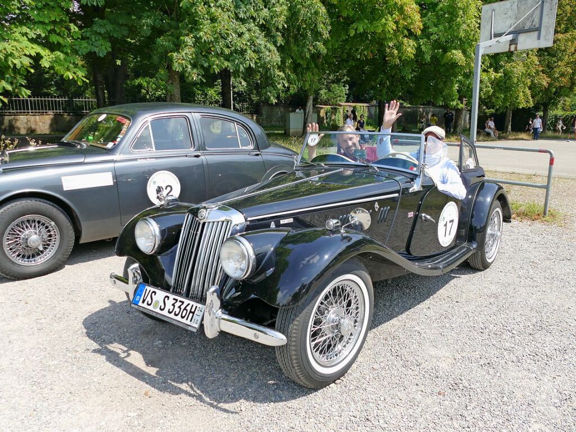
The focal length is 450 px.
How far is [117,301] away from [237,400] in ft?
6.88

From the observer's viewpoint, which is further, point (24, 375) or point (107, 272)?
point (107, 272)

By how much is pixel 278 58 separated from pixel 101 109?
7.63 meters

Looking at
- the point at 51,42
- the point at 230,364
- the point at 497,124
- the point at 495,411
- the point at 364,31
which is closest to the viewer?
the point at 495,411

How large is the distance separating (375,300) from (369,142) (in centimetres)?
160

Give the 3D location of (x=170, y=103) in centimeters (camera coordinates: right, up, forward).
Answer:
(-170, 162, 648)

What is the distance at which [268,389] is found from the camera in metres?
3.10

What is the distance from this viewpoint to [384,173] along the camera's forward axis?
431 cm

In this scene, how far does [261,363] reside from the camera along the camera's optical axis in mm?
3428

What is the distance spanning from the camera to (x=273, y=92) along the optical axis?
14289 millimetres

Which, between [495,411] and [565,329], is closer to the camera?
[495,411]

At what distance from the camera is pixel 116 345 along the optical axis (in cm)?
367

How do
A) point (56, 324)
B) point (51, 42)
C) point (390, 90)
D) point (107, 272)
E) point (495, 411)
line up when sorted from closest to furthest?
point (495, 411), point (56, 324), point (107, 272), point (51, 42), point (390, 90)

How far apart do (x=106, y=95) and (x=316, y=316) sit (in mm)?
27062

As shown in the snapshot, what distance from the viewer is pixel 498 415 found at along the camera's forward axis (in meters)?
2.82

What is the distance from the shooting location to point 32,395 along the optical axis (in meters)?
3.00

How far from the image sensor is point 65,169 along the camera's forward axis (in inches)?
206

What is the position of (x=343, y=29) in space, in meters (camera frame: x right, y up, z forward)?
(2.36, 7.89, 19.03)

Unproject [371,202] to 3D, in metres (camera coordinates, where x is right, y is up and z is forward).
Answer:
(0.73, 0.12, 3.89)

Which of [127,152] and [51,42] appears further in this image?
[51,42]

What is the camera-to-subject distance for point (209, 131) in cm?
642

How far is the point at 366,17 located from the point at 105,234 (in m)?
16.1

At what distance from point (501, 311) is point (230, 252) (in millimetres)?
2863
